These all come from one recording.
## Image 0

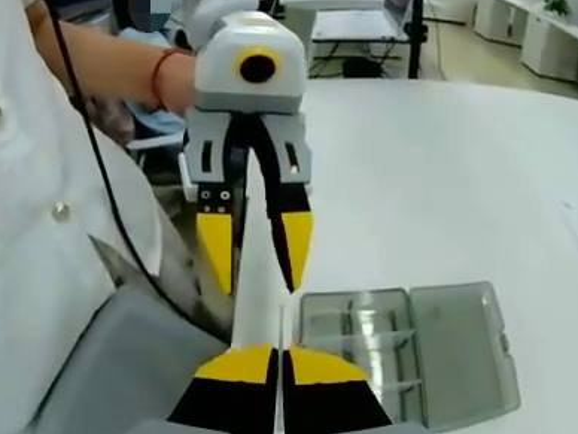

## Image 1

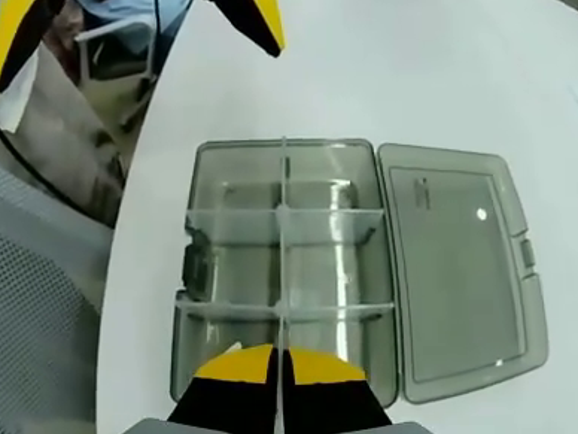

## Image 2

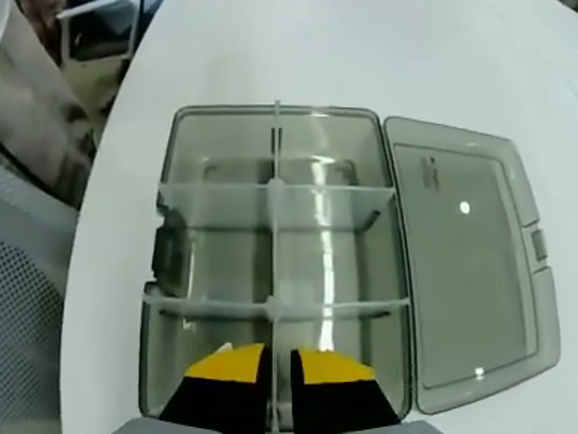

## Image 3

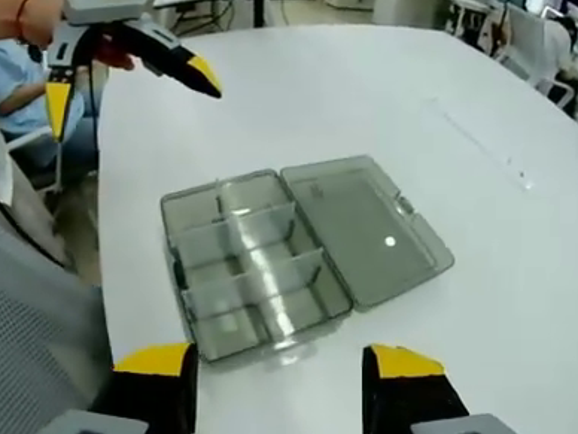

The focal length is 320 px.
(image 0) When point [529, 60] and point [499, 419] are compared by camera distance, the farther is point [529, 60].
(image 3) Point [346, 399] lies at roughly twenty-one centimetres from the camera.
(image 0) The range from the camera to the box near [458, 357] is twenty-eight centimetres.
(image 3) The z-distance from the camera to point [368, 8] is four hundred centimetres.
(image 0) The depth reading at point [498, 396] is twenty-four centimetres.
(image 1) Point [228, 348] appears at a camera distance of nineteen centimetres.
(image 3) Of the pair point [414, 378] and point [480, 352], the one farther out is point [480, 352].
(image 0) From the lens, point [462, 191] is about forty-seven centimetres away.
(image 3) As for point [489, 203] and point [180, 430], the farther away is point [489, 203].
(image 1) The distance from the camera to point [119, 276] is twenty-one centimetres.
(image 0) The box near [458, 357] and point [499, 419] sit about ten centimetres from each other.
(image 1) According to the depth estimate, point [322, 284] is twenty-one centimetres from the camera.
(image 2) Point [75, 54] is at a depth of seventy-five centimetres.
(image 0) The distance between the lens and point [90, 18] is one hundred forty-six centimetres.
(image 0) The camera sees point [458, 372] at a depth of twenty-seven centimetres.
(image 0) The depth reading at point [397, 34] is seventy-two centimetres.
